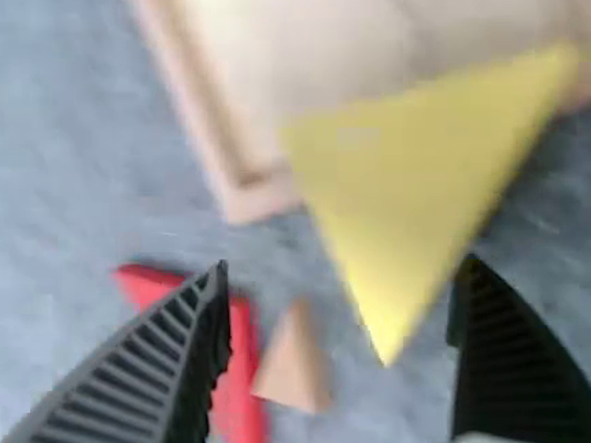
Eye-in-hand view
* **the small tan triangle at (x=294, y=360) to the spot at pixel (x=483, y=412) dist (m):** 0.129
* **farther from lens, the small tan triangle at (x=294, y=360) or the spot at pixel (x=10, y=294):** spot at pixel (x=10, y=294)
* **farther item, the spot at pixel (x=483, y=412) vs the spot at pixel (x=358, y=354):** spot at pixel (x=358, y=354)
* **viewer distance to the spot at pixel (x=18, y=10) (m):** 0.275
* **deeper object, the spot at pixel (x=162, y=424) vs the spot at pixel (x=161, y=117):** spot at pixel (x=161, y=117)
